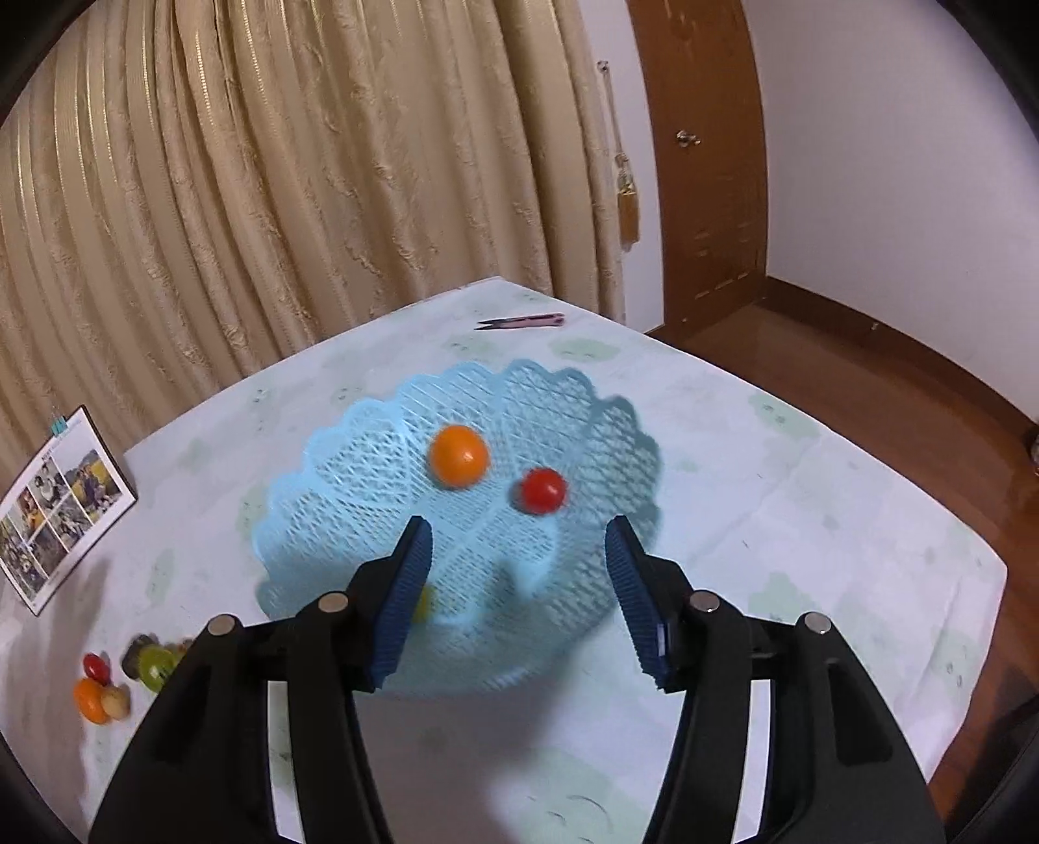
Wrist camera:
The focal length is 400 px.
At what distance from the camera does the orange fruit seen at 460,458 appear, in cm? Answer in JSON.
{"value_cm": 23.7}
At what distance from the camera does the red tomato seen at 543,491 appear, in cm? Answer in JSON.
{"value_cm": 21.3}
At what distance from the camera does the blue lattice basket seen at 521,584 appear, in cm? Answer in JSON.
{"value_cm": 19.1}
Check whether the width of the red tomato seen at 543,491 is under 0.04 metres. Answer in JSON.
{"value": true}
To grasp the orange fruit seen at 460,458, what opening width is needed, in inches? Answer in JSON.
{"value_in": 1.5}
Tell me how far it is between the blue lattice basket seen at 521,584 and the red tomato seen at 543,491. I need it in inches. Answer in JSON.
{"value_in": 2.0}
